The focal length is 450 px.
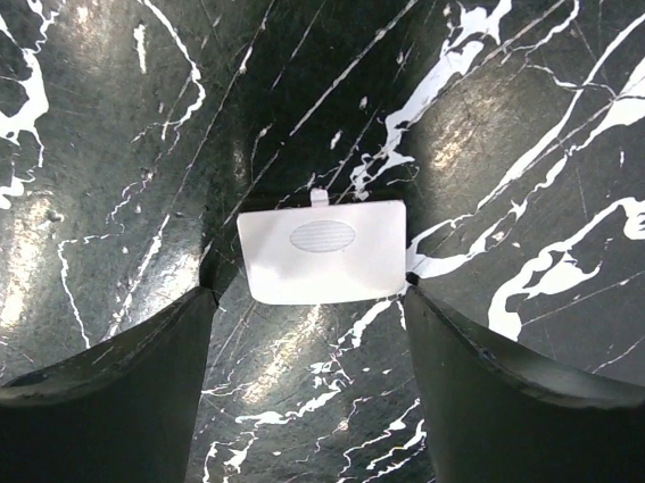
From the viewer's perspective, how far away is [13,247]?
13.8cm

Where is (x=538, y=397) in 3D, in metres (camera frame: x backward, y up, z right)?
(-0.061, -0.021, 0.030)

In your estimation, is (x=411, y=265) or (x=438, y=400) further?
(x=411, y=265)

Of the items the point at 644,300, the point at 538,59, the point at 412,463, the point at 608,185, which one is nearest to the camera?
the point at 538,59

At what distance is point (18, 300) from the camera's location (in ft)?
0.497

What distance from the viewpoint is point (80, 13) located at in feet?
0.324

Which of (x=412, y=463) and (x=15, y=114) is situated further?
(x=412, y=463)

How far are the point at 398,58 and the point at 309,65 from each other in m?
0.021

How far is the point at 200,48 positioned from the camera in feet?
0.341

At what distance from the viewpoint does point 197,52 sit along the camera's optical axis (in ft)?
0.343

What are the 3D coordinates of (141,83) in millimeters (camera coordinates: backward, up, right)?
(-108, 39, -45)

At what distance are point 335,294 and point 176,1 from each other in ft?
0.300

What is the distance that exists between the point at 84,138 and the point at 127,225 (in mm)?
29

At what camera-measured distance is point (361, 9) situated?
10.0 cm

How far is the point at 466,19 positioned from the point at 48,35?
3.82 inches

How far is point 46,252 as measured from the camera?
0.139 m

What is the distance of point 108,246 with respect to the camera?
0.138 meters

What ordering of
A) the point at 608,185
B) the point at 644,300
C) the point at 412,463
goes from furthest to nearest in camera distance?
1. the point at 412,463
2. the point at 644,300
3. the point at 608,185

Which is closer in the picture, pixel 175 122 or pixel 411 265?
pixel 175 122

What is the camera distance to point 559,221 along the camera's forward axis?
13.5 centimetres

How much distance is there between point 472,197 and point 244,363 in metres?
0.104

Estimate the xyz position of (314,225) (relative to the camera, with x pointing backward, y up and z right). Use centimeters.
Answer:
(-13.0, 0.5, -0.2)

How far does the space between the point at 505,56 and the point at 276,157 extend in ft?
0.203
